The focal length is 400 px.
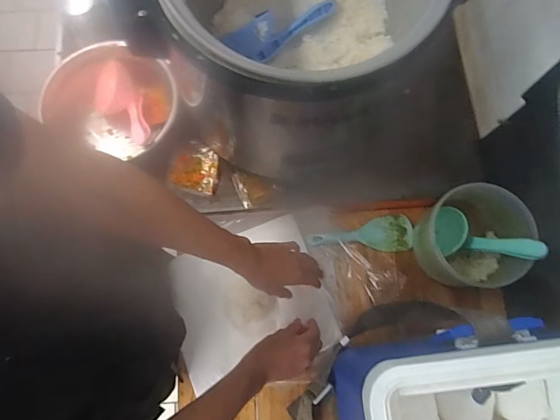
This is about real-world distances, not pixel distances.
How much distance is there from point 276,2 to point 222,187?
32.4cm

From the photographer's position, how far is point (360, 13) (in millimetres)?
639

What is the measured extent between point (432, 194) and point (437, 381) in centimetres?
41.6

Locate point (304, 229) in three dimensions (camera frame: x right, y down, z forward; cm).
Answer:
(4.4, 3.6, 72.9)

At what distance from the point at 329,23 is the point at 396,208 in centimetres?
34.9

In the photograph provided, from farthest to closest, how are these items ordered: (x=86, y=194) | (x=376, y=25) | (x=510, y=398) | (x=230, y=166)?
(x=230, y=166)
(x=376, y=25)
(x=510, y=398)
(x=86, y=194)

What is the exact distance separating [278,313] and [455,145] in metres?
0.45

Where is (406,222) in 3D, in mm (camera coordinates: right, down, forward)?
(238, 23, 745)

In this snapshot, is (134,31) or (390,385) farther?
(134,31)

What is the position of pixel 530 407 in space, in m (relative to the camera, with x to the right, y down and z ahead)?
(0.331, 0.261, 0.523)

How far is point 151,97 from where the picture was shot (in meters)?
0.73

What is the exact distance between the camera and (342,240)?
2.377 ft

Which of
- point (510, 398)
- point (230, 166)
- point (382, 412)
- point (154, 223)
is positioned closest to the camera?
point (382, 412)

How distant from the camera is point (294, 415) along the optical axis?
26.00 inches

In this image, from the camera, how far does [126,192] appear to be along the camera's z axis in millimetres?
423

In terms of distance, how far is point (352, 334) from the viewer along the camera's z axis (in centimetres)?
68.0

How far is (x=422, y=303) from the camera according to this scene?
64.5 cm

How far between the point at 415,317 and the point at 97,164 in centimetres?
52.4

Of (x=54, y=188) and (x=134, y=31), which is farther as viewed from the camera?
(x=134, y=31)

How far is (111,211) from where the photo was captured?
42.1 centimetres

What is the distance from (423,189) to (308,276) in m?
0.27

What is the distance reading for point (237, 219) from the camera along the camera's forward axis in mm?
734
